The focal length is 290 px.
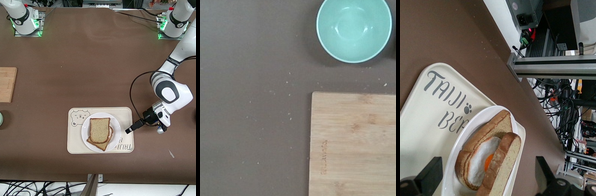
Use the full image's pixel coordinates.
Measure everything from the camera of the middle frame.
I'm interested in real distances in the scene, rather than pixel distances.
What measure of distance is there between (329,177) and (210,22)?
1.175 ft

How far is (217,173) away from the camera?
57.2 centimetres

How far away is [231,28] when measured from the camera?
0.526m

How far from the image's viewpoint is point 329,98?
521mm

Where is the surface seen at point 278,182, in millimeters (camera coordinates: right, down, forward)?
(-38, 165, 565)

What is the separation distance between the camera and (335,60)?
0.521 m

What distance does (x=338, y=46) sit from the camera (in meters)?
0.494

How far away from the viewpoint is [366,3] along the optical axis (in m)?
0.470

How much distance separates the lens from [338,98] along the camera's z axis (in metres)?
0.519

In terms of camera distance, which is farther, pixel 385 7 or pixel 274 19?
pixel 274 19

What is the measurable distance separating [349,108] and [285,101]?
118 mm

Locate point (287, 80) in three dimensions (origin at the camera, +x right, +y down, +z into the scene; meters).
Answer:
(-0.018, -0.032, 0.533)

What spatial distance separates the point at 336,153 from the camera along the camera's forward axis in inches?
21.02

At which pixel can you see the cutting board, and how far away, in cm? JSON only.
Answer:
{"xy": [394, 152], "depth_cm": 52.5}

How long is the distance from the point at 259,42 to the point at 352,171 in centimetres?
29.3

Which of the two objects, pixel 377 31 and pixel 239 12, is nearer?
pixel 377 31

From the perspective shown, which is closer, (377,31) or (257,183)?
(377,31)

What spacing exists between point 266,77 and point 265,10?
0.119 metres
